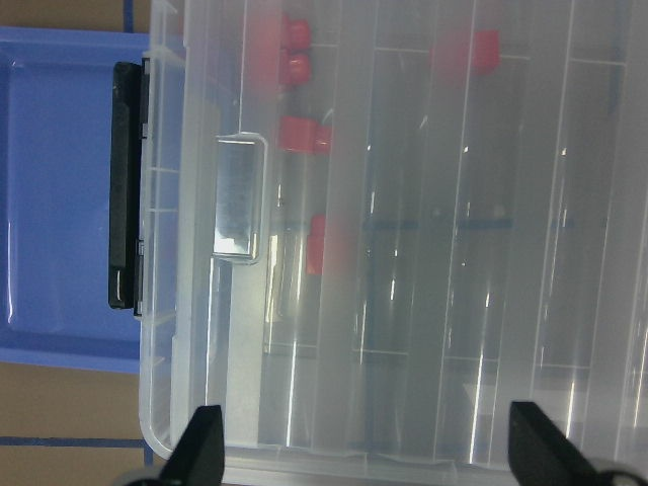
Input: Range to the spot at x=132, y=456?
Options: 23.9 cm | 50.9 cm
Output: 50.9 cm
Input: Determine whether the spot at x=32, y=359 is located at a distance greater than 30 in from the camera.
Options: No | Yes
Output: No
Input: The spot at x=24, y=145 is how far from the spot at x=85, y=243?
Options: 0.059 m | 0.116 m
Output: 0.116 m
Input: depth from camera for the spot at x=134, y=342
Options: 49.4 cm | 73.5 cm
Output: 49.4 cm
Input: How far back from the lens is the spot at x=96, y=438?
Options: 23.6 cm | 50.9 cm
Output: 50.9 cm
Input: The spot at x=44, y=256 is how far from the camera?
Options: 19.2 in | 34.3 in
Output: 19.2 in
